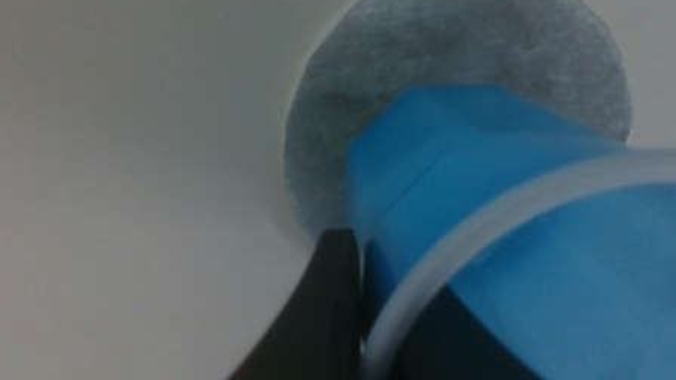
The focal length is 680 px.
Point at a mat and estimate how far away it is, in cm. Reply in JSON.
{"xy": [473, 27], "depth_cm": 17.2}
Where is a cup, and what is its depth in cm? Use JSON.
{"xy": [530, 177], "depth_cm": 18.9}
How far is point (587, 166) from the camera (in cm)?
19.3
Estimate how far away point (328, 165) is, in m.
0.172
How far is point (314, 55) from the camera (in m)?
0.168
